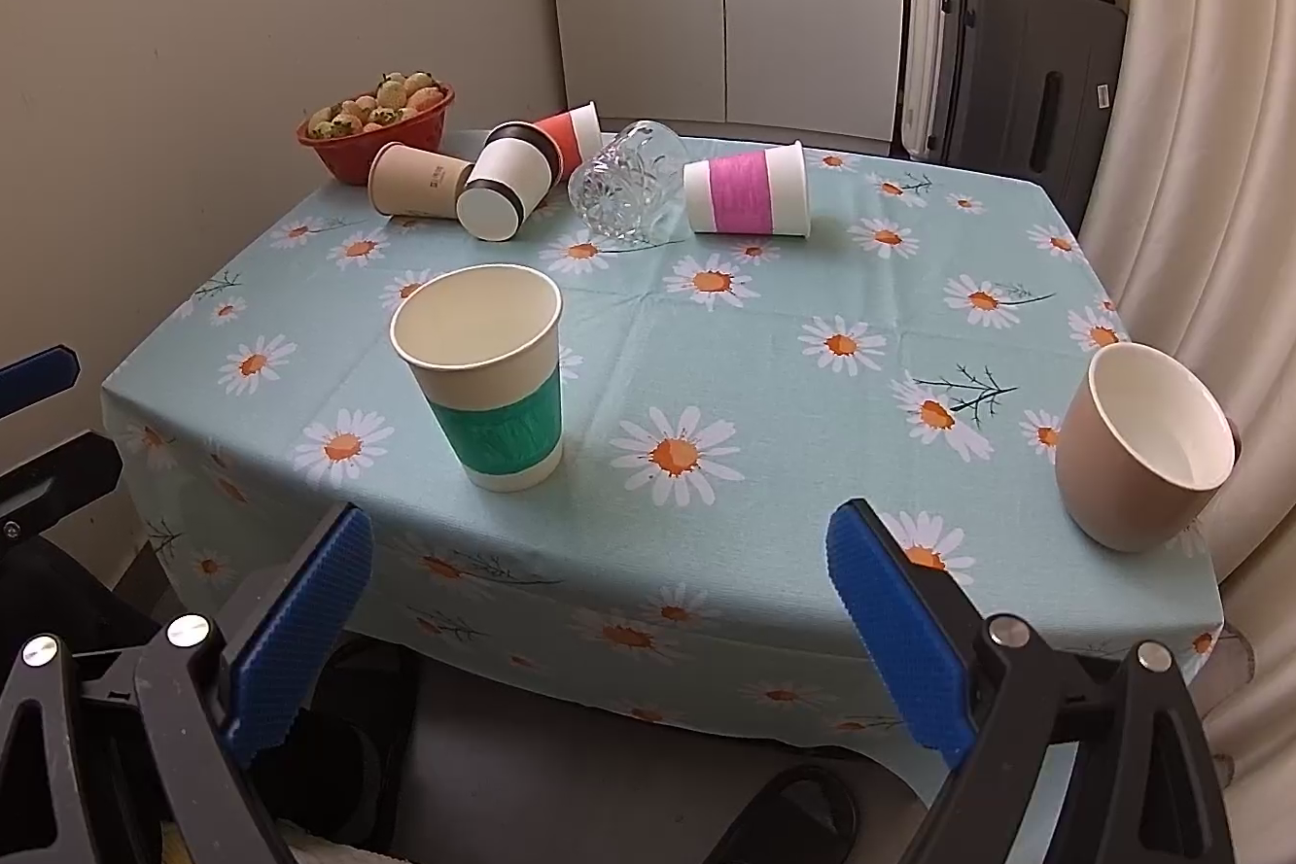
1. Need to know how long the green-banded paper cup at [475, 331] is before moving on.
Roughly 10.4 cm
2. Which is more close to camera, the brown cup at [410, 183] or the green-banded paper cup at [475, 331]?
The green-banded paper cup
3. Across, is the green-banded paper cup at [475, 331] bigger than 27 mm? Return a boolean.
True
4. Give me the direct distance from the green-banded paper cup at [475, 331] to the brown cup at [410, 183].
Roughly 27.1 cm
